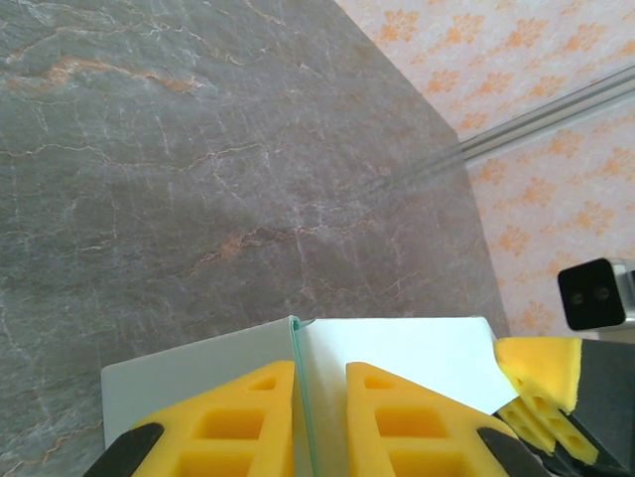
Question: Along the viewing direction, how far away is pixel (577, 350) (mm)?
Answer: Approximately 180mm.

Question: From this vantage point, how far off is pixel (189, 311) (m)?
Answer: Somewhere near 0.178m.

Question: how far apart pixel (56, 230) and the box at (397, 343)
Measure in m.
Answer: I get 0.128m.

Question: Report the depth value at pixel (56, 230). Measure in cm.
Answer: 14.4cm, roughly.

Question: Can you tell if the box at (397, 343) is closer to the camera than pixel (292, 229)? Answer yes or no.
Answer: yes

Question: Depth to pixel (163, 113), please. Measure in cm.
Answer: It's about 19.8cm away.

